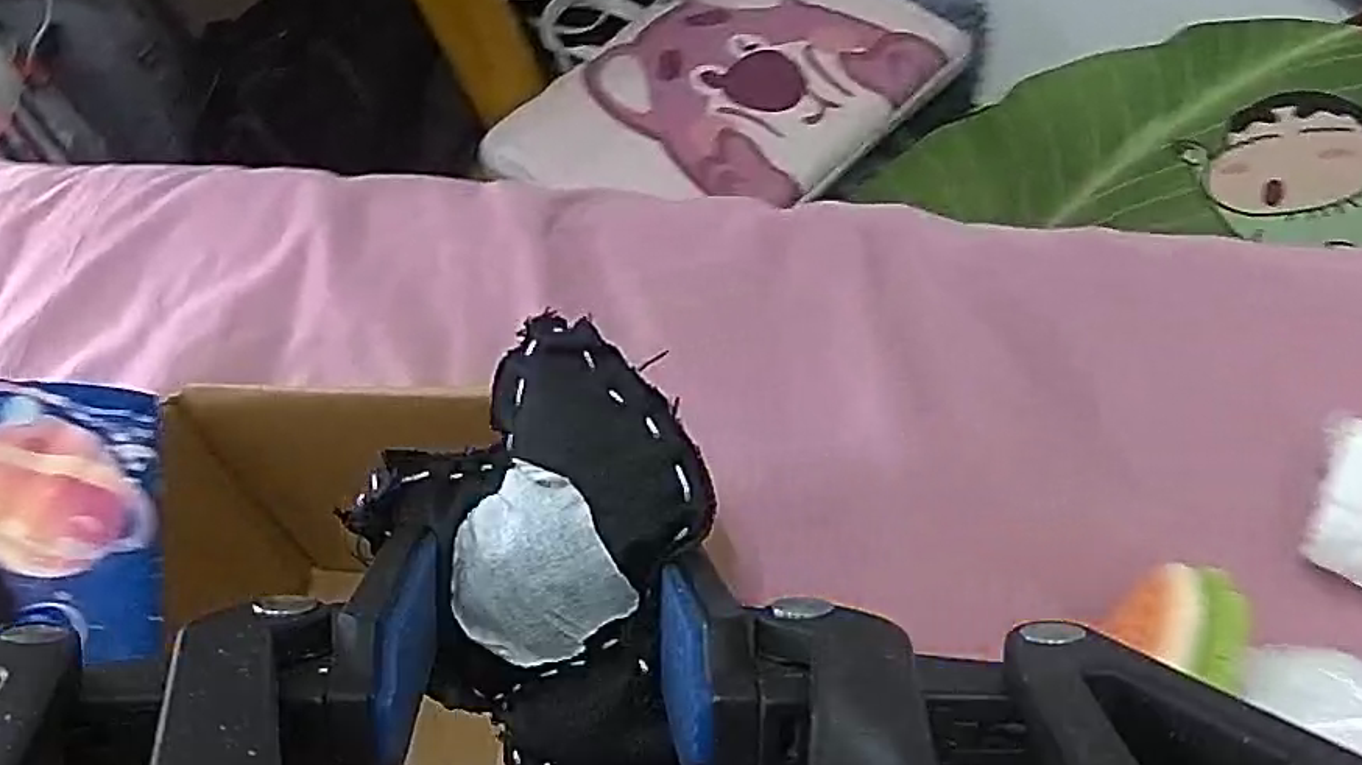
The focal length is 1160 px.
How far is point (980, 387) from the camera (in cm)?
31.2
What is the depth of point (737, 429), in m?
0.336
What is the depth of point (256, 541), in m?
0.336
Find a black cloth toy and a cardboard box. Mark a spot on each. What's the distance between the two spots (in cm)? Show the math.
Black cloth toy: at (578, 496), depth ≈ 12.6 cm
Cardboard box: at (267, 480), depth ≈ 32.7 cm
Offset in the image plane ≈ 9.3 cm
Depth offset = 32.7 − 12.6 = 20.1 cm
Total distance = √(offset in the image plane² + depth offset²) = √(9.3² + 20.1²) = 22.1 cm
